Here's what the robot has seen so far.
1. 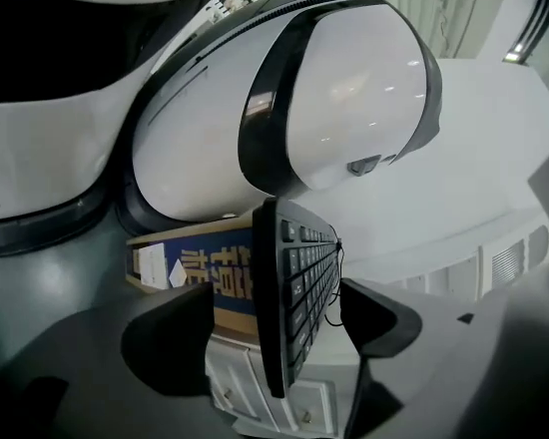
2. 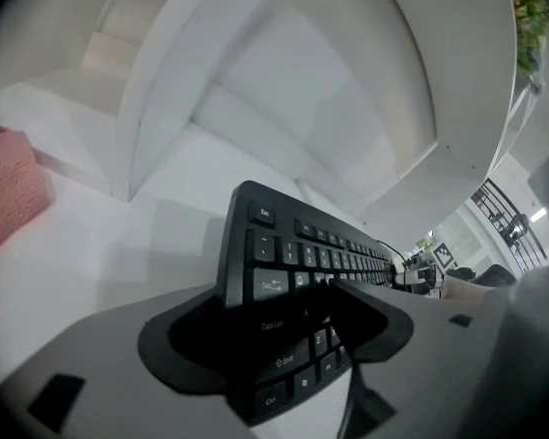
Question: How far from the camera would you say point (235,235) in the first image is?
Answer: I'd say 19.1 cm.

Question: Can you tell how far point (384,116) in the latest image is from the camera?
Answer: The depth is 29.6 cm.

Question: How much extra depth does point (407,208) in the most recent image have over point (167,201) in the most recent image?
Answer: Estimated 33.5 cm.

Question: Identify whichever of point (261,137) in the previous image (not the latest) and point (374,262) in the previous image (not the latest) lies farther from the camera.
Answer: Point (374,262) in the previous image (not the latest) sits farther back.

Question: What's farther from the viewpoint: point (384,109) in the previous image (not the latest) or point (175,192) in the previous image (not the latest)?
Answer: Point (175,192) in the previous image (not the latest).

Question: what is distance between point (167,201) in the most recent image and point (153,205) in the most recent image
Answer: I get 1.4 cm.

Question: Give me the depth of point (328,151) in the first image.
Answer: 27.0 cm.

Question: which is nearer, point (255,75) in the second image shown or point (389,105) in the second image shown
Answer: That's point (255,75) in the second image shown.

